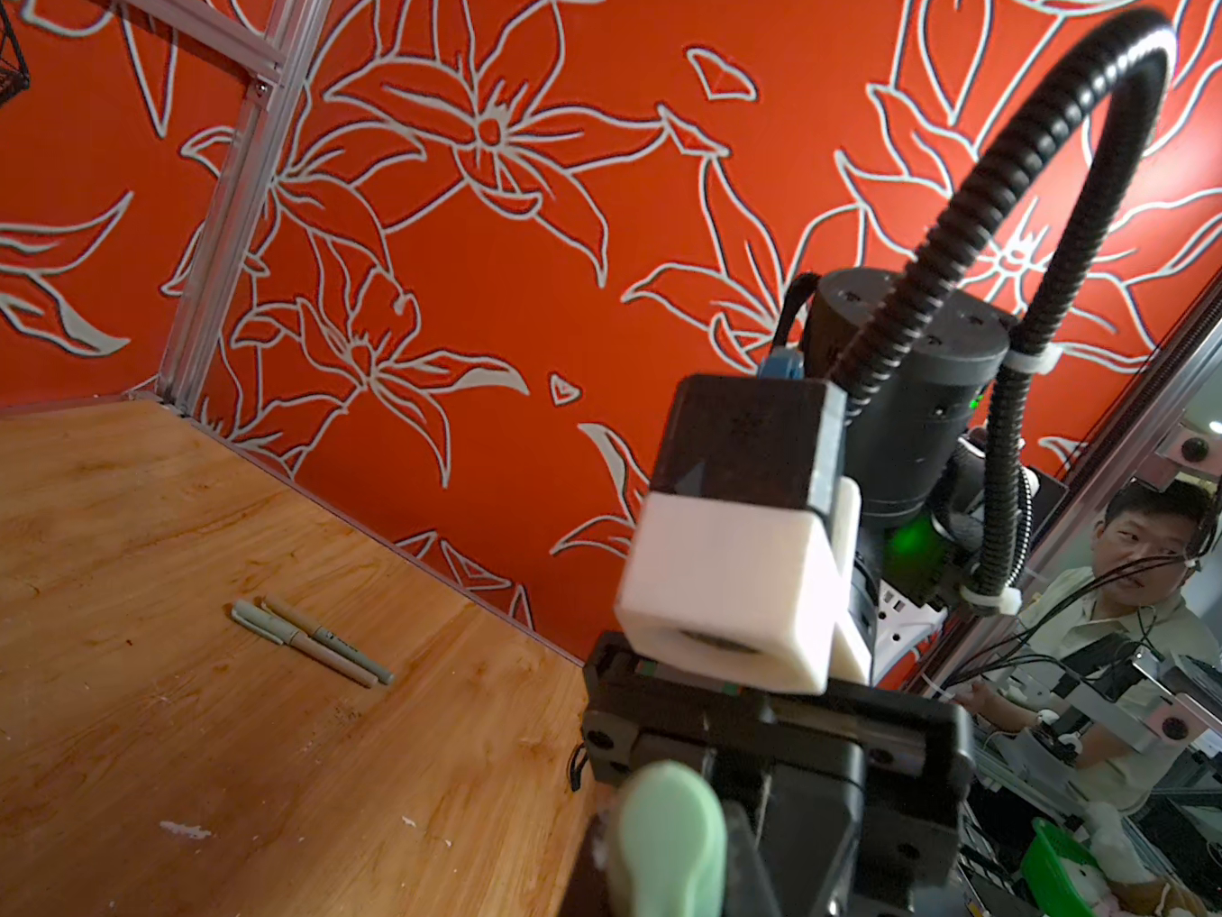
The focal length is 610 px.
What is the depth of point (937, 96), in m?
0.640
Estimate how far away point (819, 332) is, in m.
0.183
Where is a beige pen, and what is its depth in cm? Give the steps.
Pixel: (246, 612)
Endpoints: (234, 607), (375, 678)
Size in the image = sqrt((375 - 234)**2 + (678 - 607)**2) = 158 px
Real size ~ 13.4 cm
Depth = focal length * real size / size in the image = 610 * 13.4 / 158 = 51.7 cm
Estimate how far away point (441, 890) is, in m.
0.435
